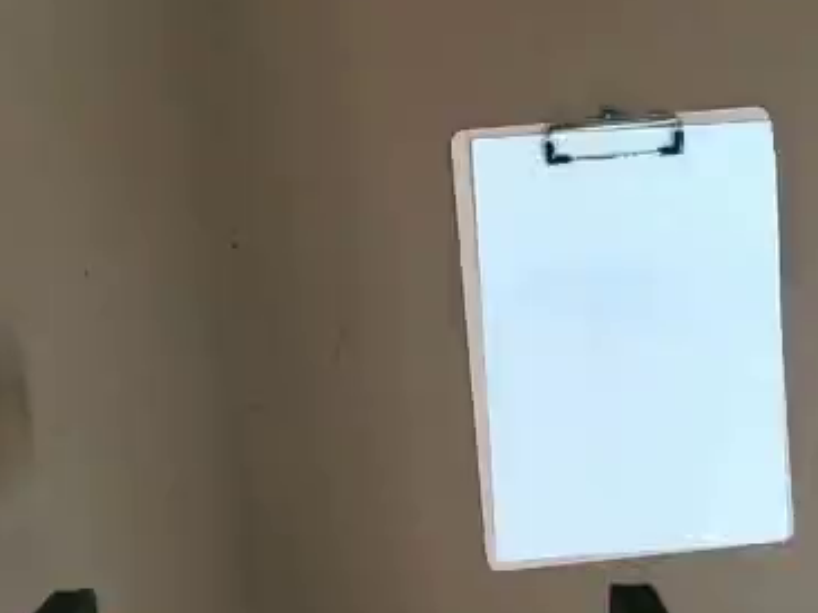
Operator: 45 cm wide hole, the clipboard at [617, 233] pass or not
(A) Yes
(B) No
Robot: (A) Yes
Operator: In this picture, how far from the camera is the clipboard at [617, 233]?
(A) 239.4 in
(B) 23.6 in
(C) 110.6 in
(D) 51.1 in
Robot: (B) 23.6 in
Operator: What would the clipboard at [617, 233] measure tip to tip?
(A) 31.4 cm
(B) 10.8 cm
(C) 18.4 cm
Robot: (A) 31.4 cm
